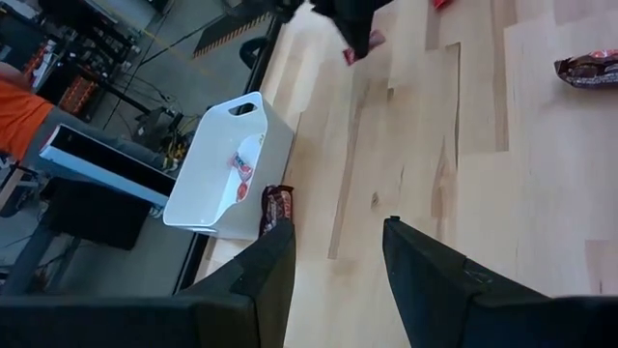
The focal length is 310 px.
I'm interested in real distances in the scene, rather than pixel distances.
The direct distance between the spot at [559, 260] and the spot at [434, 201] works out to 10.4 cm.
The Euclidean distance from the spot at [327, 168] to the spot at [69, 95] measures 345.2 cm.
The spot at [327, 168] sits 40.1 cm from the camera.
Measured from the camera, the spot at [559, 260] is 22.4 cm away.
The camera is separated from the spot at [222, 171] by 51.1 cm.
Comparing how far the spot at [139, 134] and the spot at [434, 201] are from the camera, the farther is the spot at [139, 134].
